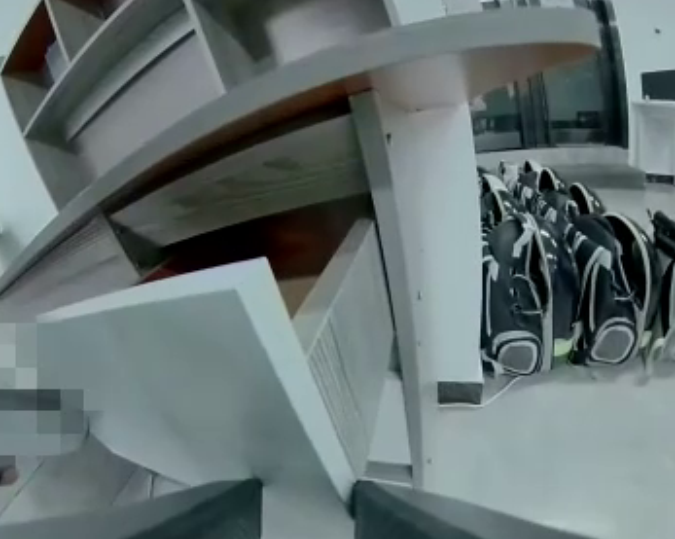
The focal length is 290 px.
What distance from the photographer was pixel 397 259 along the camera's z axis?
16.0 cm

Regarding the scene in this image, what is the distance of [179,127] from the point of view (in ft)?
0.365

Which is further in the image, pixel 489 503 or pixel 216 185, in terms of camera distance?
pixel 489 503

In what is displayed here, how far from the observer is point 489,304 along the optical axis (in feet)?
2.346

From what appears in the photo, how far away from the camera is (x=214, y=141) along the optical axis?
0.135 m

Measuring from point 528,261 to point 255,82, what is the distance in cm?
76.8

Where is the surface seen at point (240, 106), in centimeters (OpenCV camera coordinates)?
(-3.4, -6.1, 10.3)

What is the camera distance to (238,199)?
7.36 inches

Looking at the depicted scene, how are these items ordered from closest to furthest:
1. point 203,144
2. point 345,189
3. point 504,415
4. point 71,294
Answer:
point 203,144
point 345,189
point 71,294
point 504,415

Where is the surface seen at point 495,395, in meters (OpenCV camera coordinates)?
(0.449, 0.332, 0.718)

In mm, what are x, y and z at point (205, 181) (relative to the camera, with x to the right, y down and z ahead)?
(-81, -57, 176)

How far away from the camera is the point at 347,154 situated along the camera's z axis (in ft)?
0.506

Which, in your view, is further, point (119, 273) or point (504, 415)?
point (504, 415)

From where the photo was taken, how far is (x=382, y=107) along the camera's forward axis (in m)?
0.138

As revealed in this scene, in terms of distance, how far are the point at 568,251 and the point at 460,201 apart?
0.433 m

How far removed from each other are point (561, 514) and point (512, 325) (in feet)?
1.505

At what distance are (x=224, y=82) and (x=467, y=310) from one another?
603mm

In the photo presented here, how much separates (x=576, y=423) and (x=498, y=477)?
0.888 ft

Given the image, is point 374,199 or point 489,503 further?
point 489,503

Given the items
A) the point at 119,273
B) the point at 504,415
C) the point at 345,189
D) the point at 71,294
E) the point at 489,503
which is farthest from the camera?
the point at 504,415

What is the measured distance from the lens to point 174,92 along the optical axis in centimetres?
54.6

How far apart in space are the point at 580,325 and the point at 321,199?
2.801ft

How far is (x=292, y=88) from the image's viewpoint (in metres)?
0.096
